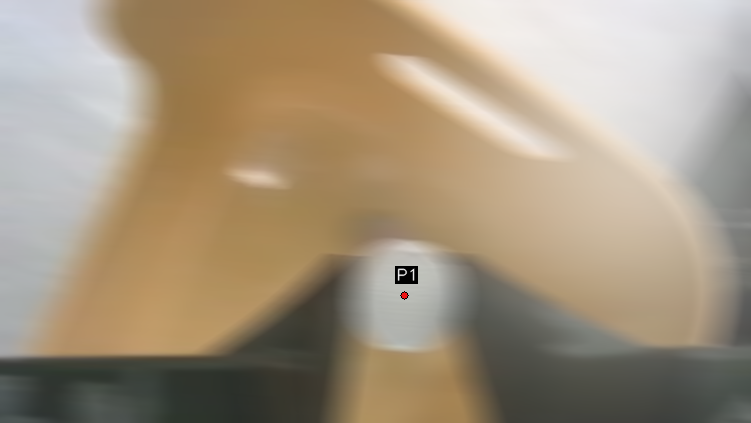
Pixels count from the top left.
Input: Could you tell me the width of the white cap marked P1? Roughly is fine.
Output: 1 inch.
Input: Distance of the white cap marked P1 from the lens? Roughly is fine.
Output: 4 inches.
